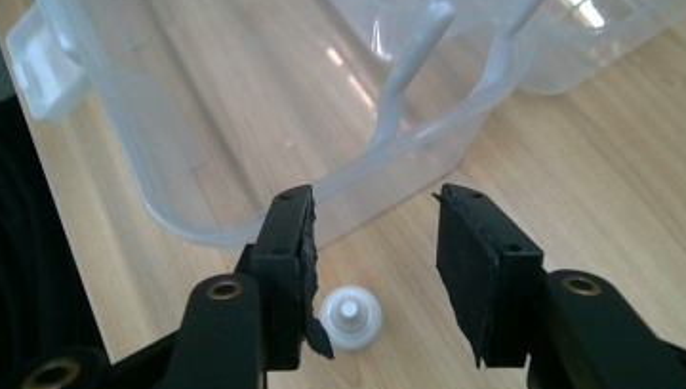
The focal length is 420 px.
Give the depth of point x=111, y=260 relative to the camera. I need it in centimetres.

Maybe 26.0 cm.

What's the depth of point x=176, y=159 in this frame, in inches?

11.2 in or so.

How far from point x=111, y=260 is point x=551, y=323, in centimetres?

Best guess: 26.6 cm.

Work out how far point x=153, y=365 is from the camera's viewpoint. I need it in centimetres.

It's about 6.2 cm away.

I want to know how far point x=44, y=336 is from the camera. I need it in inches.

I'd estimate 10.1 in.

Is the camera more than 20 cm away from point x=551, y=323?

no

